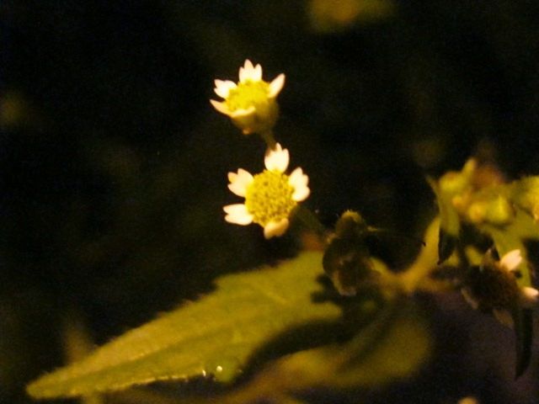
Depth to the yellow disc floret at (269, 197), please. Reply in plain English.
Along the camera's viewing axis, the yellow disc floret at (269, 197) is 7.8 centimetres out.
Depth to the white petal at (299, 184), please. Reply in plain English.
Along the camera's viewing axis, the white petal at (299, 184) is 7.7 centimetres out.
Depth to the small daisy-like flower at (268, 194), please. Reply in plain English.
Along the camera's viewing axis, the small daisy-like flower at (268, 194) is 7.8 centimetres out.
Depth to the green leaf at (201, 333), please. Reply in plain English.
Along the camera's viewing axis, the green leaf at (201, 333) is 8.2 centimetres out.
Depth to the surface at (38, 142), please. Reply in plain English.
Along the camera's viewing axis, the surface at (38, 142) is 10.9 centimetres out.
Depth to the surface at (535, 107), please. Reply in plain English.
Along the camera's viewing axis, the surface at (535, 107) is 10.4 centimetres out.
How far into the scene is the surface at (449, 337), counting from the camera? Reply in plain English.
The surface at (449, 337) lies at roughly 10.5 centimetres from the camera.
